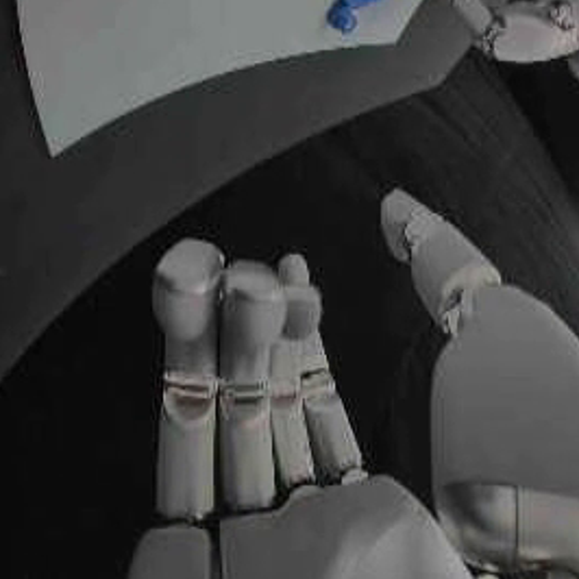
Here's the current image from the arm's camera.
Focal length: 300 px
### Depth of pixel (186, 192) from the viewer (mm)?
296mm

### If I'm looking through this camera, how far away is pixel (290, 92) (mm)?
299mm

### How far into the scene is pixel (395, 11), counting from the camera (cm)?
27.3cm

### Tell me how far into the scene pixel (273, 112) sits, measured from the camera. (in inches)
12.0in

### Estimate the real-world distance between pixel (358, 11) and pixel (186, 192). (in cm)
22.4cm

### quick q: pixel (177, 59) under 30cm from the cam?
yes

